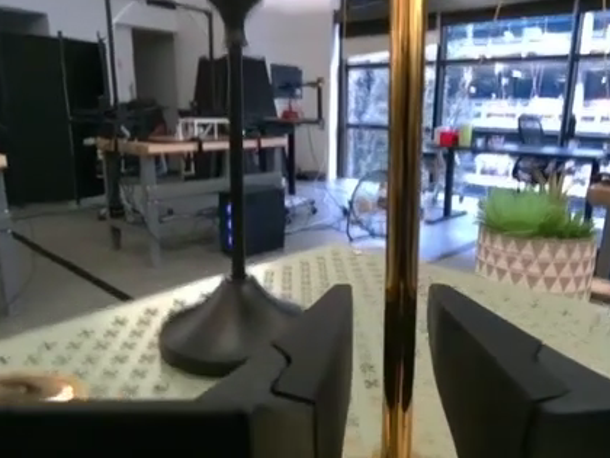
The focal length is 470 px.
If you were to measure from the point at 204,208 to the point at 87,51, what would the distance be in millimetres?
2282

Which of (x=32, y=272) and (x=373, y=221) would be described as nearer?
(x=32, y=272)

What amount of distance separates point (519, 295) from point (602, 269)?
5.587 feet

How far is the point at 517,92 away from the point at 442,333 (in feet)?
16.121

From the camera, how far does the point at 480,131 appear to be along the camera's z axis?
463.3 cm

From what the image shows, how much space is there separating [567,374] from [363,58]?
562.0cm

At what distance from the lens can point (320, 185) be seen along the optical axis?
5.565m

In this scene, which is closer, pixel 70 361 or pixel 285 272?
pixel 70 361

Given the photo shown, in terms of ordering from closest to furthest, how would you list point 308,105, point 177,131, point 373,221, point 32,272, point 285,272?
point 285,272
point 32,272
point 177,131
point 373,221
point 308,105

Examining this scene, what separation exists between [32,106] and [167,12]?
158.5 cm

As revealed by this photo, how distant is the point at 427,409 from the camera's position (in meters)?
0.166

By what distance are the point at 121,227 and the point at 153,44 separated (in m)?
2.043

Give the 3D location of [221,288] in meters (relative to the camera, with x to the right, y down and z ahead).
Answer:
(-0.038, 0.027, 0.222)

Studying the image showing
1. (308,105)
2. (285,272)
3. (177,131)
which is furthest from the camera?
(308,105)

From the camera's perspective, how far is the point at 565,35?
4.029 m

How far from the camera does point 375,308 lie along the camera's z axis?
10.01 inches

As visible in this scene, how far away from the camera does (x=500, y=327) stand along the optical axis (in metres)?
0.078

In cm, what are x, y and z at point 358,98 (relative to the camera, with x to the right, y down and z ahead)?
(61.9, -150.9, 539.5)

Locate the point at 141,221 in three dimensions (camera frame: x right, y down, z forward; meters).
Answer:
(-1.218, -0.055, 3.667)

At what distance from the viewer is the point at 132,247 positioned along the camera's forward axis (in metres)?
3.872

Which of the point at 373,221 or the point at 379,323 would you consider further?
the point at 373,221

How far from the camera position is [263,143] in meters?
3.957

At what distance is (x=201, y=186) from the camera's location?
11.746 ft
